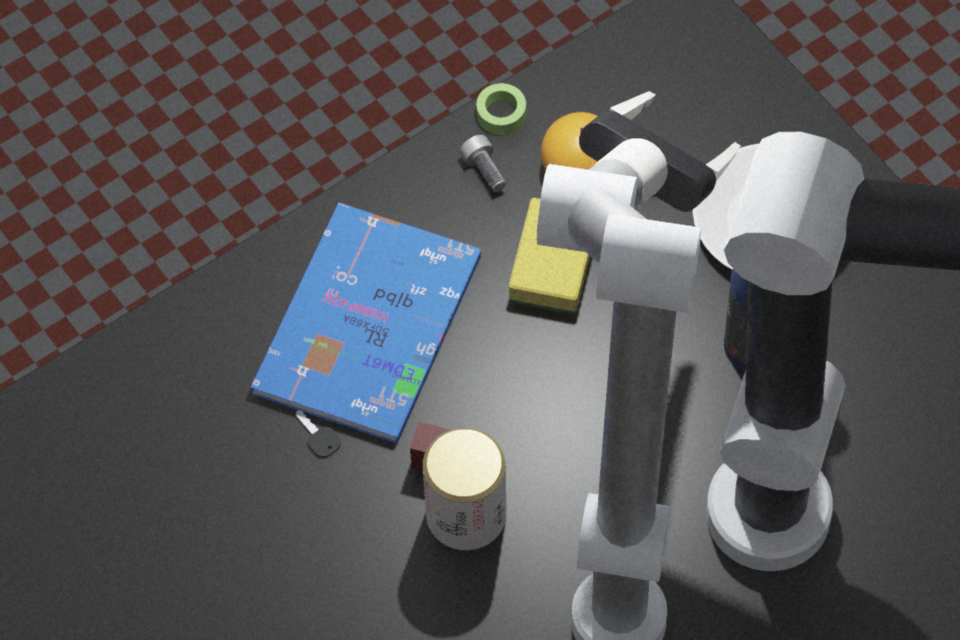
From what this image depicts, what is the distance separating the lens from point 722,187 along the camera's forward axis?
303.6cm

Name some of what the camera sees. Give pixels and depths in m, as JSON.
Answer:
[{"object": "can", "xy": [465, 488], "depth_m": 2.773}, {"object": "key", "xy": [320, 437], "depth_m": 2.920}]

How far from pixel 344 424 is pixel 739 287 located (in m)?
0.395

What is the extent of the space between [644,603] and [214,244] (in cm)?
132.5

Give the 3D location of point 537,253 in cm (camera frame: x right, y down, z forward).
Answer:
(5.5, -6.3, 297.9)

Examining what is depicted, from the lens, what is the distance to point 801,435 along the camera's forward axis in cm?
265.6

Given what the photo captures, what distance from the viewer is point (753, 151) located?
9.991 ft

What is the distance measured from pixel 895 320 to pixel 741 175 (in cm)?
21.1

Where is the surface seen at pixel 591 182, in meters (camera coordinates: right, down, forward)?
(0.088, -0.109, 2.470)

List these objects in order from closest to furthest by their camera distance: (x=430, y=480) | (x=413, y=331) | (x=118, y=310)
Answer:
(x=430, y=480)
(x=413, y=331)
(x=118, y=310)

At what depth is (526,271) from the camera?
2.970 meters

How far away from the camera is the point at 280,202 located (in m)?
3.970

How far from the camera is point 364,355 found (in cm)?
294.9

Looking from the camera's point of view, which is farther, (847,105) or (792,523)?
(847,105)

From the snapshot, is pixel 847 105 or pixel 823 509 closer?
pixel 823 509

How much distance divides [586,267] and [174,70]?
1.220 meters

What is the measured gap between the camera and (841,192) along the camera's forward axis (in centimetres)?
238.9

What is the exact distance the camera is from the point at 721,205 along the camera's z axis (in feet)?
9.943
